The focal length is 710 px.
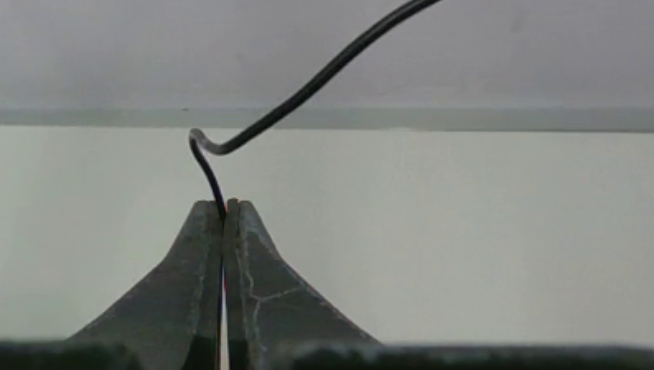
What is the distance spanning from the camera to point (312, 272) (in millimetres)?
515

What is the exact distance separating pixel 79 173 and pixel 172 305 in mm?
513

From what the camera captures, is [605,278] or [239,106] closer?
[605,278]

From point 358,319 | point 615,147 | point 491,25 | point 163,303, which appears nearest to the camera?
point 163,303

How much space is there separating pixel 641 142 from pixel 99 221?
16.55 inches

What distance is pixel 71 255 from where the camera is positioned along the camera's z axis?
0.523m

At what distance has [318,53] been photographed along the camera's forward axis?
1.829 ft

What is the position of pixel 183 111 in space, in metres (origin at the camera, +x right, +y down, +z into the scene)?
(-0.125, -0.064, 0.605)

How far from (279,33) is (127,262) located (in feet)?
0.681

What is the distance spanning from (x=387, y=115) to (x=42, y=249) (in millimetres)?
297

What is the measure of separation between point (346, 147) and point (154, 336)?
1.656 feet

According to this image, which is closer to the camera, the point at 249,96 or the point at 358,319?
the point at 358,319

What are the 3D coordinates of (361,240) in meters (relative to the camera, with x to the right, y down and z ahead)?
(0.023, 0.040, 0.528)

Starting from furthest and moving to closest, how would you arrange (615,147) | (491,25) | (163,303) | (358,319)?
(615,147) > (491,25) > (358,319) > (163,303)

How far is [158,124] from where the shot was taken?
59.7cm

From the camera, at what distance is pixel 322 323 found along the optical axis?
8.5 cm

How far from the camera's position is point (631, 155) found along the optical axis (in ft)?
1.866

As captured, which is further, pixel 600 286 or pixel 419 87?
pixel 419 87

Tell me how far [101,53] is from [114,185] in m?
0.109

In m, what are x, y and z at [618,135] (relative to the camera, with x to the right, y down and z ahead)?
(0.221, -0.040, 0.581)

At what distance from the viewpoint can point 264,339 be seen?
3.00 inches

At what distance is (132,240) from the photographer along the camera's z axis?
52.9 cm

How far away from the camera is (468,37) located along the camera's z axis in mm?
544
